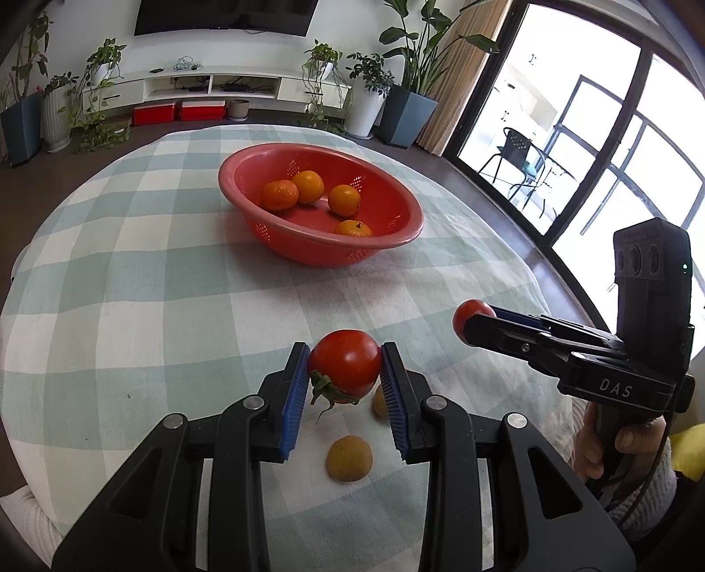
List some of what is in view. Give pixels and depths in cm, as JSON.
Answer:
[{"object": "white TV console", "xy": [211, 86], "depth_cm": 134.5}, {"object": "red colander bowl", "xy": [387, 240], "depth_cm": 19.6}, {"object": "red tomato", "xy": [345, 363], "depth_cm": 10.3}]

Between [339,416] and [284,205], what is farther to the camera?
[284,205]

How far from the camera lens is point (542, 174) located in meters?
2.06

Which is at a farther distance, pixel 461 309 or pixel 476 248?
pixel 476 248

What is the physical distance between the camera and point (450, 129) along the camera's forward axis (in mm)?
2166

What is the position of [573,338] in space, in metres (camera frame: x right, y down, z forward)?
(0.169, 0.041, 0.143)

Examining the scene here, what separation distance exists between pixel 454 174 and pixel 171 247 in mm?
2570

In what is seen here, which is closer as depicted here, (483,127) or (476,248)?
(476,248)

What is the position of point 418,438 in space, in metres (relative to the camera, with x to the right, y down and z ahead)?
(0.022, 0.046, 0.068)

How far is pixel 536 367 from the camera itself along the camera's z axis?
0.376ft

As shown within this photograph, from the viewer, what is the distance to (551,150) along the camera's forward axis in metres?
2.00

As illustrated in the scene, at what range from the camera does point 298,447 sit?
0.457ft

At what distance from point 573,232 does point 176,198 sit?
2.41m

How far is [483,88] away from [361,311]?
290.5 centimetres

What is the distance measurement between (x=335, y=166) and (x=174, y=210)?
0.19 metres

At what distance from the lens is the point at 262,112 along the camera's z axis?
1.87 metres

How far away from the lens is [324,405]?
0.16 metres

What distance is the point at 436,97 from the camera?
202.6 centimetres
